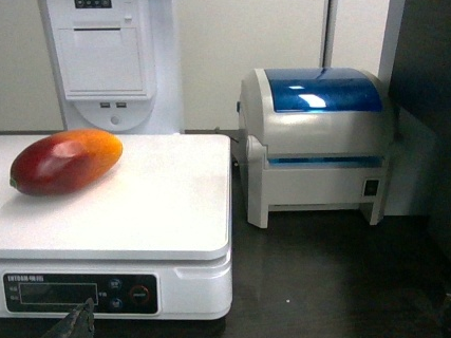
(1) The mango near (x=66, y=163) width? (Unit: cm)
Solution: I'd estimate 6.0 centimetres.
